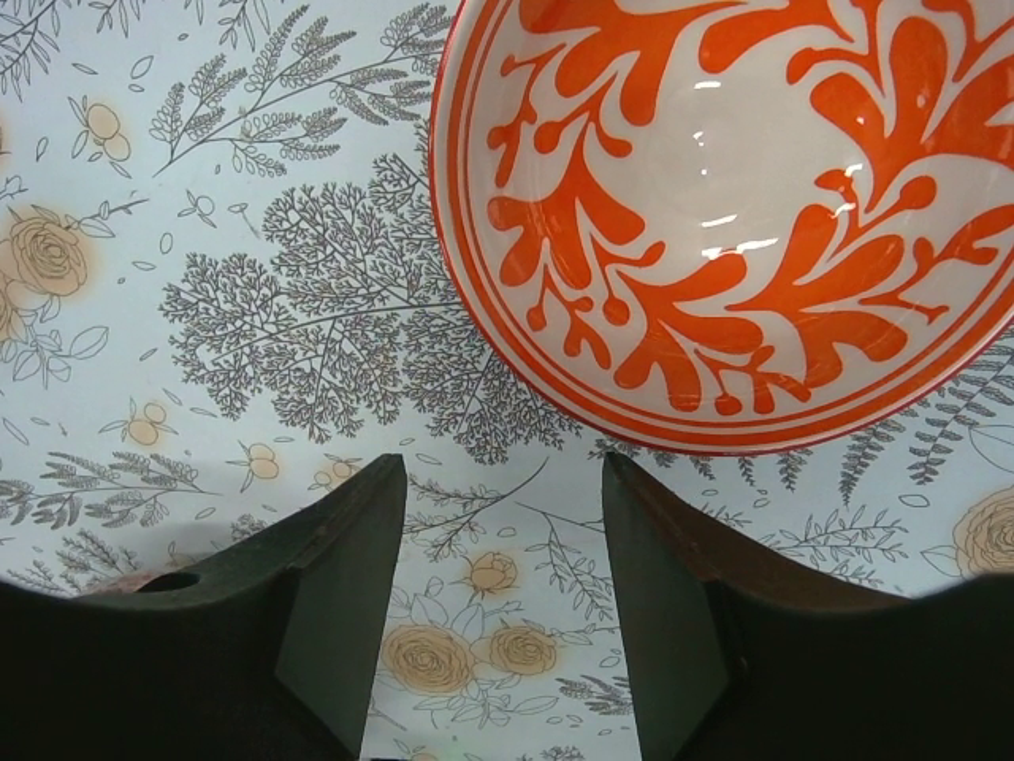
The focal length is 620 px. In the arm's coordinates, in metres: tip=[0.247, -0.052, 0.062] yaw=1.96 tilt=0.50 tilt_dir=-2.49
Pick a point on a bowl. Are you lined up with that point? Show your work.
Bowl: at (726, 217)
Spot straight below the gripper: (527, 383)
Gap right in the picture ≈ 0.051 m
Gap up in the picture ≈ 0.055 m
Picture right, in the arm's axes = (cos(yaw), sin(yaw)) = (cos(1.96), sin(1.96)) = (-0.379, 0.925)
Picture up, in the arm's axes = (-sin(yaw), cos(yaw)) = (-0.925, -0.379)
Move = gap right × picture right + gap up × picture up = 0.051 × (-0.379, 0.925) + 0.055 × (-0.925, -0.379) = (-0.070, 0.026) m
Target = tip + move = (0.247, -0.052) + (-0.070, 0.026) = (0.177, -0.026) m
Distance to move = √((-0.070)² + 0.026²) = 0.075 m
Lined up (within 0.02 m)? 0.075 ≥ 0.02, so no
